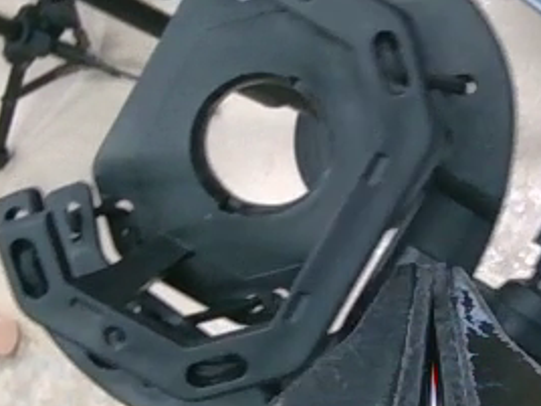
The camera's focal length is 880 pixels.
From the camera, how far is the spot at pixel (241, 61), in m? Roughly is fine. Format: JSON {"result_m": 0.19}
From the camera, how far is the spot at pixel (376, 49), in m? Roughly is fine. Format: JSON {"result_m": 0.16}
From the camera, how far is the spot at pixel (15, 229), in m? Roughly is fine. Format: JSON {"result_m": 0.19}
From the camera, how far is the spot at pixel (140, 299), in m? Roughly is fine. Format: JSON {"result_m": 0.19}
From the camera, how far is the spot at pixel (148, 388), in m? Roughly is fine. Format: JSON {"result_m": 0.18}
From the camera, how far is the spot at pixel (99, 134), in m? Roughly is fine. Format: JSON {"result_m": 0.64}
